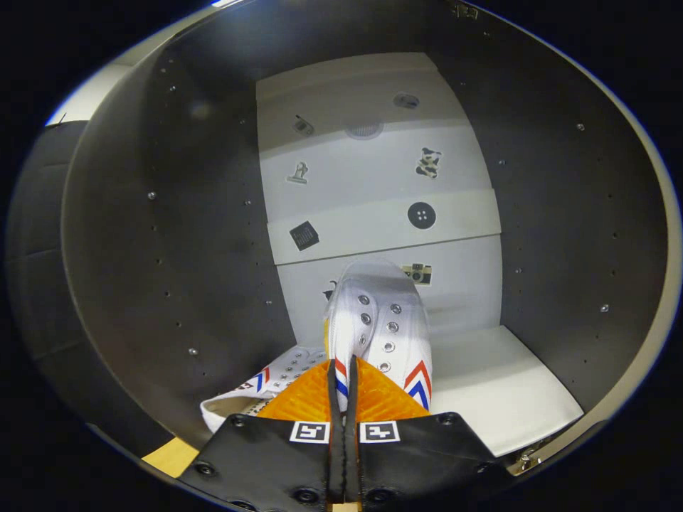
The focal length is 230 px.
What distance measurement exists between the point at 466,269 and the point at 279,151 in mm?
352

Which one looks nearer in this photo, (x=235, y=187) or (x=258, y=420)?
(x=258, y=420)

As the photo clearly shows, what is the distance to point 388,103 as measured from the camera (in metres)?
0.288

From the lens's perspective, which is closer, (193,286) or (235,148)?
(193,286)

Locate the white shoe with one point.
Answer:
(380, 320)

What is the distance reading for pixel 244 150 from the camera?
11.60 inches

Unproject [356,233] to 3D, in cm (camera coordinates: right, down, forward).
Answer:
(2.1, -3.6, 32.1)

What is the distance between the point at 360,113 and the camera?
30.0 cm

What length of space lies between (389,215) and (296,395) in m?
0.274

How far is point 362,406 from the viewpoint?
8.2 cm

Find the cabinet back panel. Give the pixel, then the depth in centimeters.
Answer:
(376, 199), 31.2 centimeters

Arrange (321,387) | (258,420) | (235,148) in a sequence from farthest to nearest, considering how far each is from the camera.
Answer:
(235,148)
(321,387)
(258,420)

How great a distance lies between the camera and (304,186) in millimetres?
329

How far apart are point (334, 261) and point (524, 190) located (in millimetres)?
275

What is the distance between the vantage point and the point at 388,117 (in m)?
0.293

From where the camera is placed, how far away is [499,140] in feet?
0.679

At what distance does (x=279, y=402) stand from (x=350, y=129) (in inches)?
14.78

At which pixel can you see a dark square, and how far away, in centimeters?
(304, 235), 33.6 centimeters

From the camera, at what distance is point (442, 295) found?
1.015 feet

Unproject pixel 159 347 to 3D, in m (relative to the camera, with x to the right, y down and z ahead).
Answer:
(-0.140, 0.077, 0.122)
